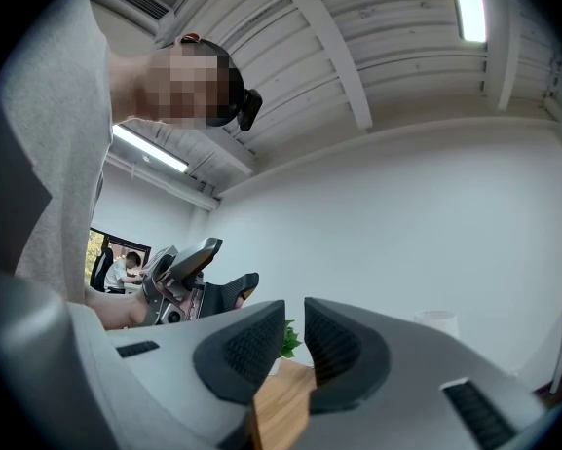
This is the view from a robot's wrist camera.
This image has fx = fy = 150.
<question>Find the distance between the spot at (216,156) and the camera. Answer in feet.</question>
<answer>7.4 ft</answer>
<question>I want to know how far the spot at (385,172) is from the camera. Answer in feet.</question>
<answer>3.6 ft</answer>
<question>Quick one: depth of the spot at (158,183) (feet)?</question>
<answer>6.9 ft</answer>
